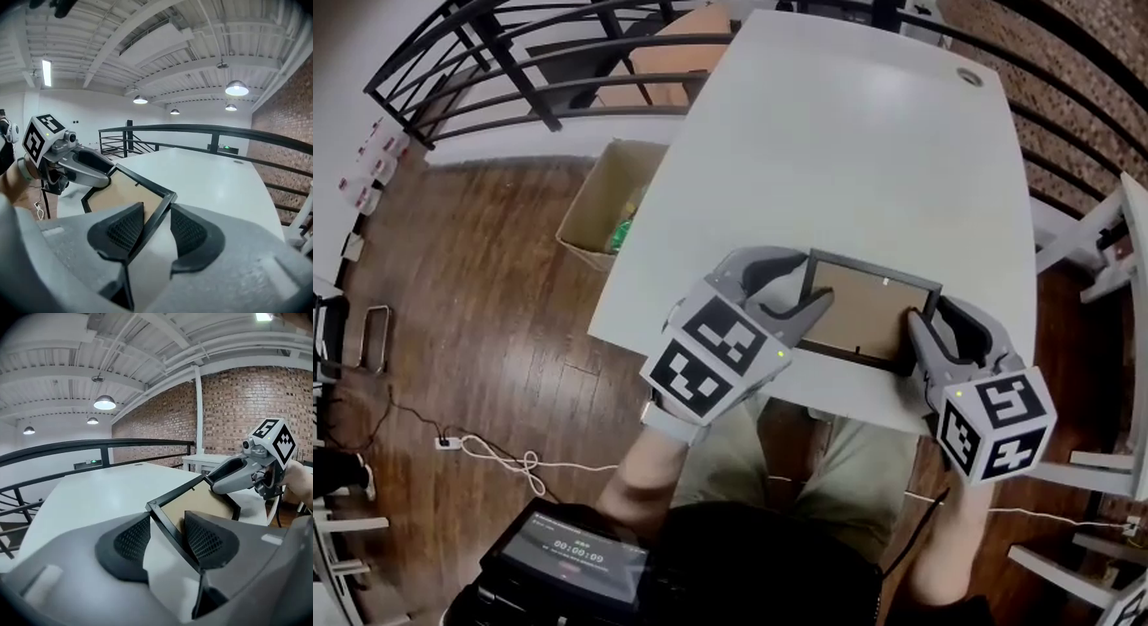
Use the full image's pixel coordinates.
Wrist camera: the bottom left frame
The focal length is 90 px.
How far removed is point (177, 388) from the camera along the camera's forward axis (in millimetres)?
1795

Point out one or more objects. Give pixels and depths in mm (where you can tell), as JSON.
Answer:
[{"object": "brick wall", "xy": [260, 405]}, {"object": "pendant lamp", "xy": [105, 403], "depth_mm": 1744}]

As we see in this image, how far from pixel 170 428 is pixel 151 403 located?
1.211 m

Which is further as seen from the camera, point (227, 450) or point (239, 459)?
point (227, 450)

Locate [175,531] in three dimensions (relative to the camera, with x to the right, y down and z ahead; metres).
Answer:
(0.020, 0.068, 0.089)

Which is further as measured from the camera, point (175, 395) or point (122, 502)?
point (175, 395)

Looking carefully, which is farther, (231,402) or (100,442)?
(231,402)

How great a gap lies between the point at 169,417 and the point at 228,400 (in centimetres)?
141.9

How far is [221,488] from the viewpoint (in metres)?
0.133

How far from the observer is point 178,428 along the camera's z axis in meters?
2.018

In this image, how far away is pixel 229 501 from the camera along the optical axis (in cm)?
14.1

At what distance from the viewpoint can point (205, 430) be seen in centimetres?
154.1

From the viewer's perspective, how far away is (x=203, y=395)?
1.378m

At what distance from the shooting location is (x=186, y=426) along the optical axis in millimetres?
1870

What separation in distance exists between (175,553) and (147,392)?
326.5cm

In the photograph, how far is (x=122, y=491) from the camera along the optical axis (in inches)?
11.57

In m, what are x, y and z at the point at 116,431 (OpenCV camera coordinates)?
(-2.303, -2.106, 4.891)

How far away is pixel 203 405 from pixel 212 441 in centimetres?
77.3
